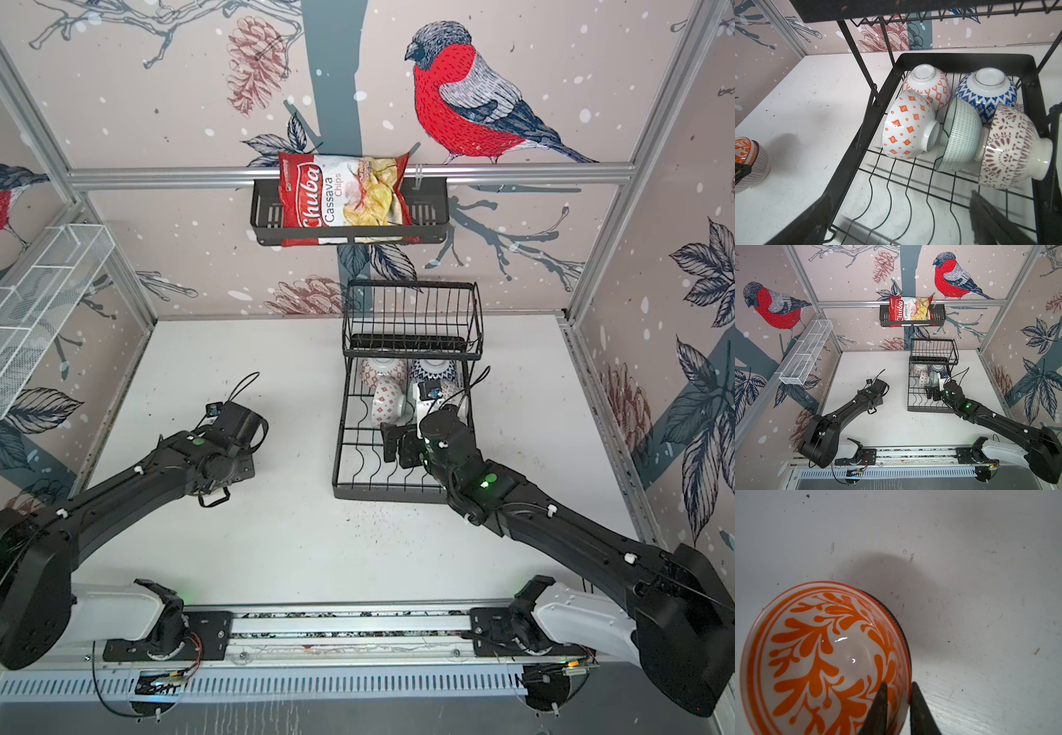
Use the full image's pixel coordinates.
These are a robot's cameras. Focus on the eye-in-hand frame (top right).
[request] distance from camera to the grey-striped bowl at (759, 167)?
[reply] 12 inches
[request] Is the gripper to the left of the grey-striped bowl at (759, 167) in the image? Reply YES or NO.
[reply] NO
